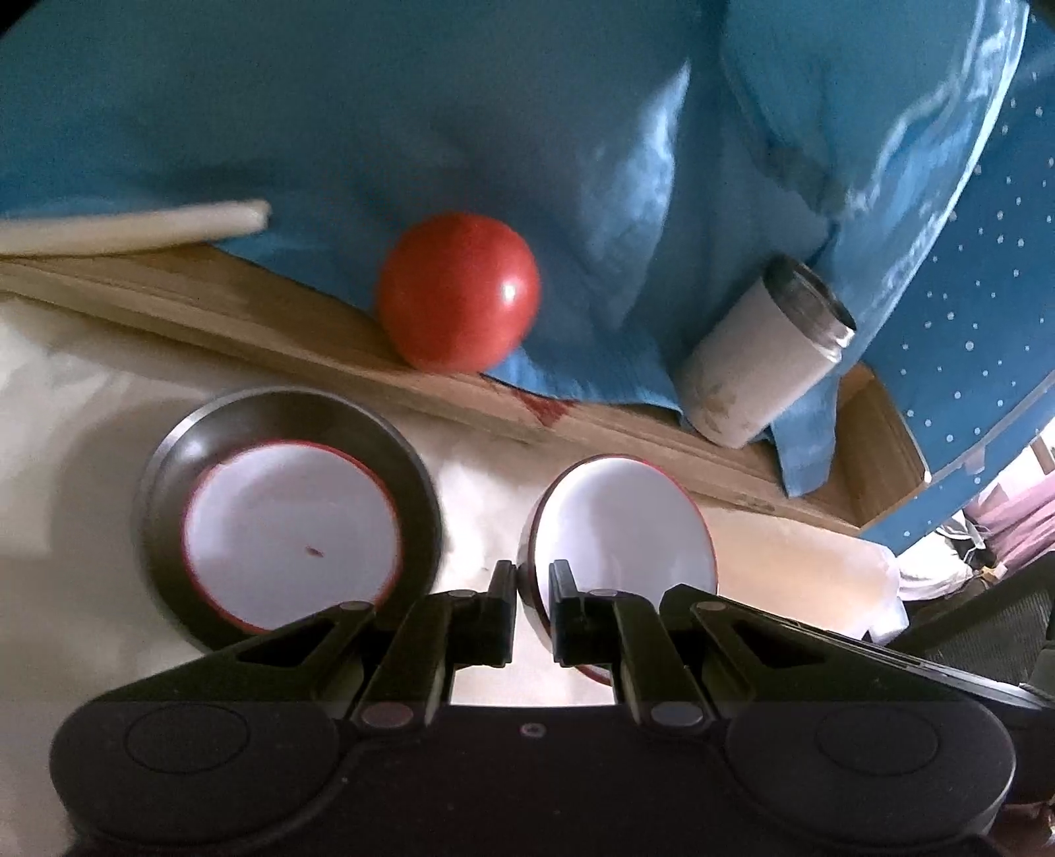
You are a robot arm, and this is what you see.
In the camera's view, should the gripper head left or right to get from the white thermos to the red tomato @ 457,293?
left

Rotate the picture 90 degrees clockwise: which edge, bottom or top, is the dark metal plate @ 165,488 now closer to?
top

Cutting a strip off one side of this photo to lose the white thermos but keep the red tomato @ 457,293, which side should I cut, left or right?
right

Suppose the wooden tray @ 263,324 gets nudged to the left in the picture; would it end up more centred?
no

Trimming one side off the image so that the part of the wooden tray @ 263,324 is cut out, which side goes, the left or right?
left

